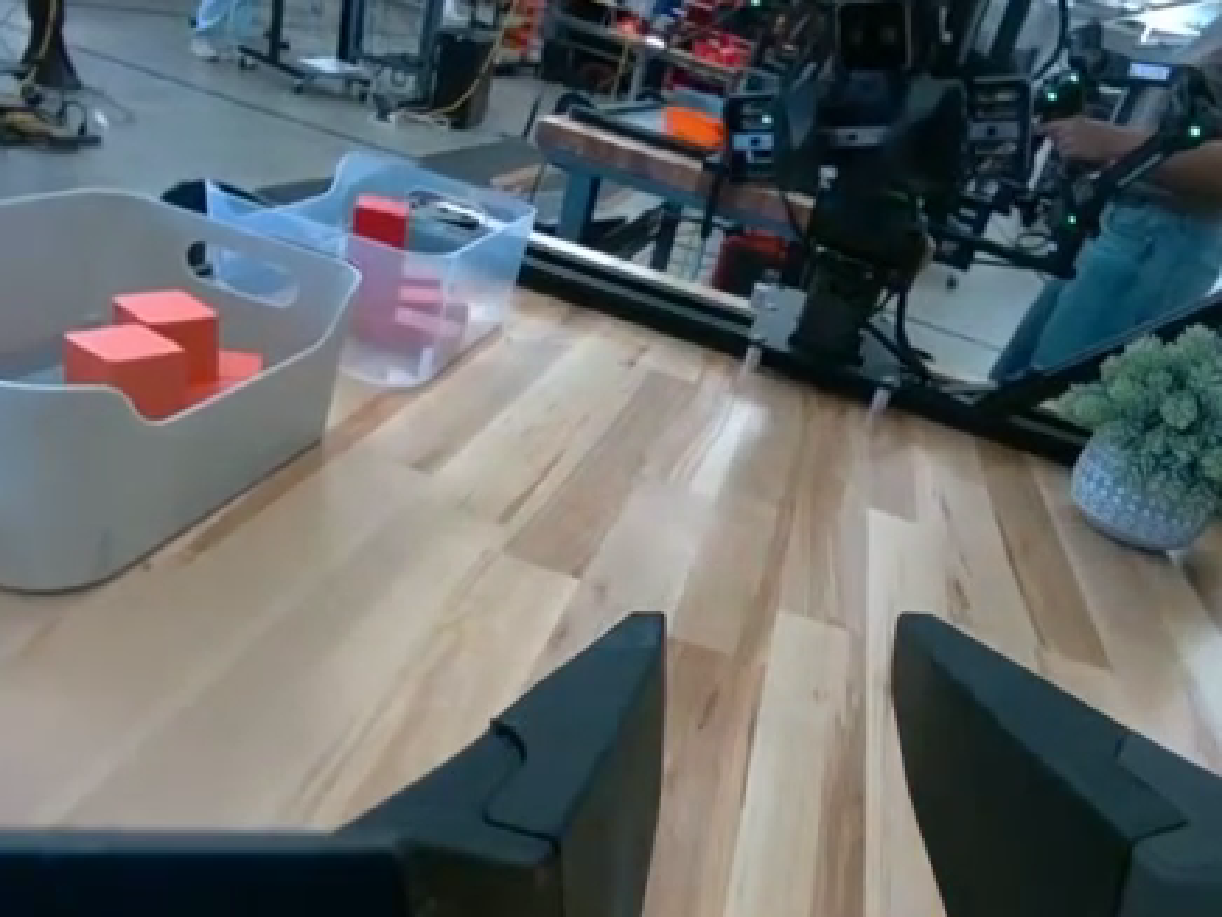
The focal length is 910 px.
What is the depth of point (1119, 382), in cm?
58.6
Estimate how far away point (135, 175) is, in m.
3.015
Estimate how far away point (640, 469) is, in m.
0.509
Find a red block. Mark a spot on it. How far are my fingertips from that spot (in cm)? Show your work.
Where the fingertips would meet: pixel (796, 660), depth ≈ 11.0 cm
Red block: pixel (161, 309), depth ≈ 37.3 cm
Ahead = object depth − fingertip depth = 37.3 − 11.0 = 26.3 cm
Right of the fingertips ≈ -23.8 cm
Down from the fingertips ≈ -9.8 cm
Total distance = √(ahead² + right² + down²) = √(26.3² + (-23.8)² + (-9.8)²) = 36.8 cm
